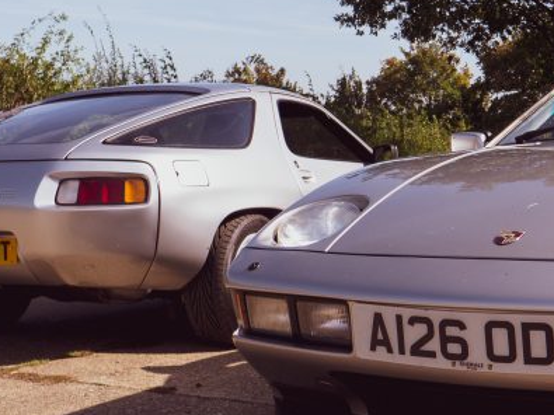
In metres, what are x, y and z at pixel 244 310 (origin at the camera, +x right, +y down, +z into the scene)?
(-0.07, 0.24, 2.63)

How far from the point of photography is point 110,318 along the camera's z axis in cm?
602

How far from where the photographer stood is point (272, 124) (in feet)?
17.8

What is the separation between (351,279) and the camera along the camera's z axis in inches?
92.8

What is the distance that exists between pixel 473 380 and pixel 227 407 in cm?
169

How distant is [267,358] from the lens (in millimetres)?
2552

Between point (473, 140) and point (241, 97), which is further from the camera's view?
point (241, 97)

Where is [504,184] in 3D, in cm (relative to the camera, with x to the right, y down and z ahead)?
(55, -6, 264)

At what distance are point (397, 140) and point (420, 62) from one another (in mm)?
18235

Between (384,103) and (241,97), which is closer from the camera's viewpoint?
(241,97)

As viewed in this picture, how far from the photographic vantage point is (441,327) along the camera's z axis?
2166 millimetres

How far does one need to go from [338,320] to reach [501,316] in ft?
1.32

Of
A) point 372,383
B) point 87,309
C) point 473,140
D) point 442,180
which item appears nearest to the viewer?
point 372,383

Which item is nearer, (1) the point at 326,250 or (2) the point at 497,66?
(1) the point at 326,250

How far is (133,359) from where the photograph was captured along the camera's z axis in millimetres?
4695

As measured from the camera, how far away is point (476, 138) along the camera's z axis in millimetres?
3592

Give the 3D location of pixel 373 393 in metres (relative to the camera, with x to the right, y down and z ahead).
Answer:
(0.21, 0.40, 2.35)

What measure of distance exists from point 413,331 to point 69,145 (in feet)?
8.99

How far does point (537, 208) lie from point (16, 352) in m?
3.17

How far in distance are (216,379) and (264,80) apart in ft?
48.6

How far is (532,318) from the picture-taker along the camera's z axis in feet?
6.76

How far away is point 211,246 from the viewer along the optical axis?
4781 millimetres

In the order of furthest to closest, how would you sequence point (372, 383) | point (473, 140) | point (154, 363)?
point (154, 363) → point (473, 140) → point (372, 383)
